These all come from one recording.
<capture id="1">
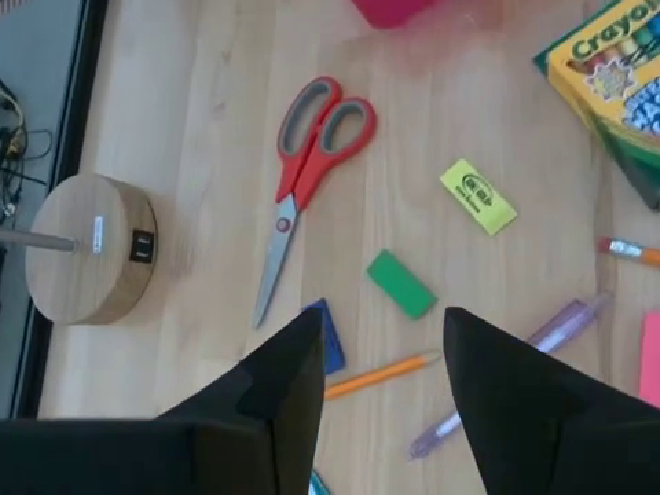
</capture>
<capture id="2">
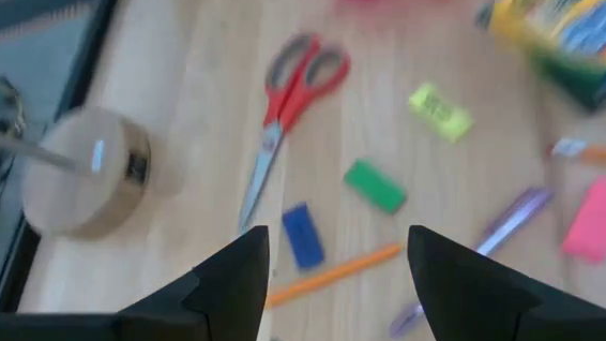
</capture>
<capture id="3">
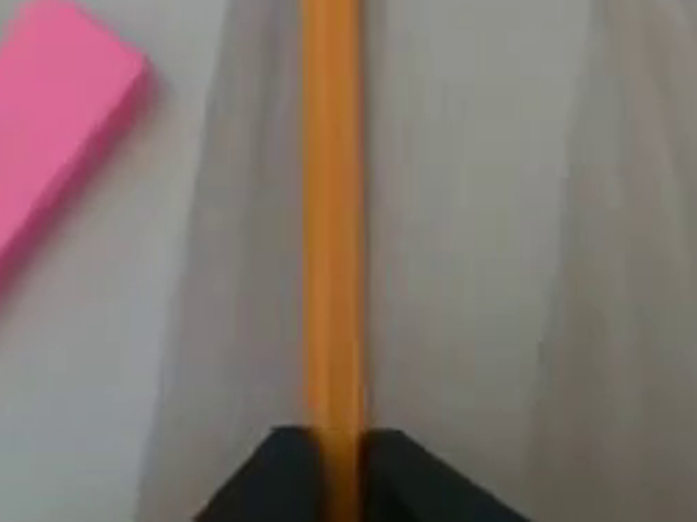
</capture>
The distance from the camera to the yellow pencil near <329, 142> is 110 millimeters.
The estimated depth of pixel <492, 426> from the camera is 106 millimeters.
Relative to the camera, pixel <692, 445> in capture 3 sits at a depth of 104 millimeters.
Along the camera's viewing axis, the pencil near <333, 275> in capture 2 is 243 millimeters out.
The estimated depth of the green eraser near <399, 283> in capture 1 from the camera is 279 millimeters.
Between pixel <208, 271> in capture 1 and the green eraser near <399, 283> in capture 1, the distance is 169 millimeters.
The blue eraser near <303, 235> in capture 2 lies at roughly 261 millimeters from the camera.
